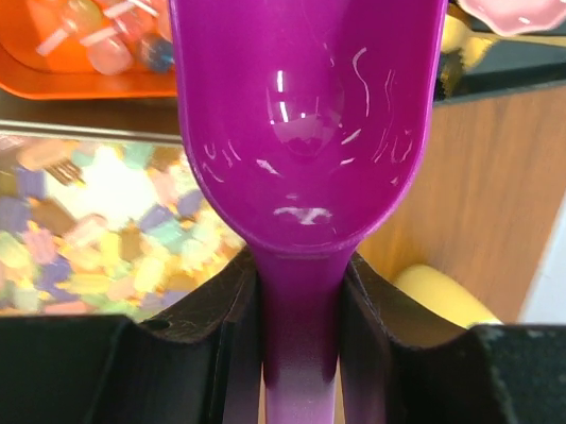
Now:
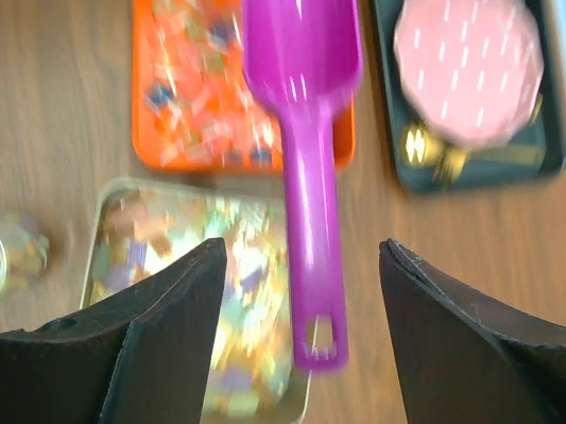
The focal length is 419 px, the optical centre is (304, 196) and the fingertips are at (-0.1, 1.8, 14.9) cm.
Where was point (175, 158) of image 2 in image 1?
[65, 51]
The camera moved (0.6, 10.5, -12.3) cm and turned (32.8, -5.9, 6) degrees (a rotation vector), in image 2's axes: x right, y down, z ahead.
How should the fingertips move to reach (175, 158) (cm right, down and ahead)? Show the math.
Same point in image 1: (65, 51)
Lens distortion: small
Corrected for the turn = (65, 51) rotated by (-32.8, 5.9, -6) degrees = (122, 321)
Disparity in y = 321 - 158 = 163 px
Pixels from centre = 321 - 196 = 125 px
Depth = (focal length · move down - pixels from centre · move ahead) / disparity = (419 · 10.5 - 125 · (-12.3)) / 163 = (4399.5 - (-1537.5)) / 163 = 5937 / 163 = 36.4 cm
Right of the camera = (x - centre x) · depth / focal length = (175 - 304) · 36.4 / 419 = -11.2 cm
Down from the camera = (y - centre y) · depth / focal length = (158 - 196) · 36.4 / 419 = -3.3 cm
From the fingertips = (right, down, depth) - fingertips = (-11.2, -3.3, 36.4) - (-0.1, 1.8, 14.9) = (-11.1, -5.1, 21.5) cm
Between the fingers? no
